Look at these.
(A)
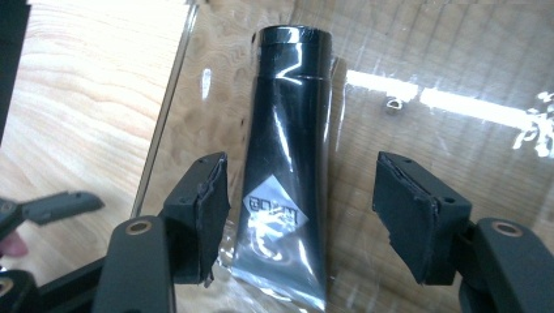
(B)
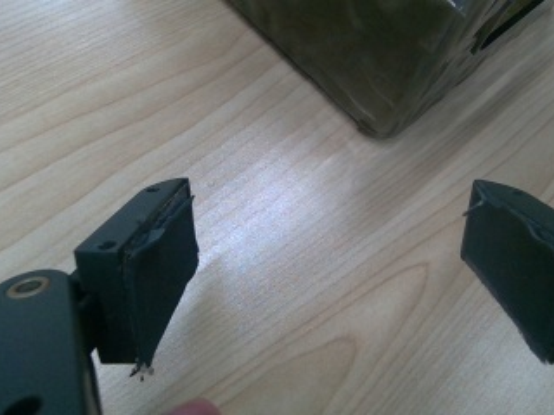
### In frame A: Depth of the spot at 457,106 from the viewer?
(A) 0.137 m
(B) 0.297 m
(A) 0.137 m

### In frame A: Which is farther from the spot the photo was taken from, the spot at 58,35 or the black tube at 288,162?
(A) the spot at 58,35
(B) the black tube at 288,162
(A) the spot at 58,35

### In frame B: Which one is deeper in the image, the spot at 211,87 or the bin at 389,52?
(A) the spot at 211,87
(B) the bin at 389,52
(A) the spot at 211,87

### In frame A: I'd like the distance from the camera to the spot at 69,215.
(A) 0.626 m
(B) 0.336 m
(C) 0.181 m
(C) 0.181 m

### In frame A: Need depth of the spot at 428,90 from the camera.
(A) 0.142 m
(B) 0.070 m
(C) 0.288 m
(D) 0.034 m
(A) 0.142 m

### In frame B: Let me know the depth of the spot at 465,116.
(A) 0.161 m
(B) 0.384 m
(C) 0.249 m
(A) 0.161 m

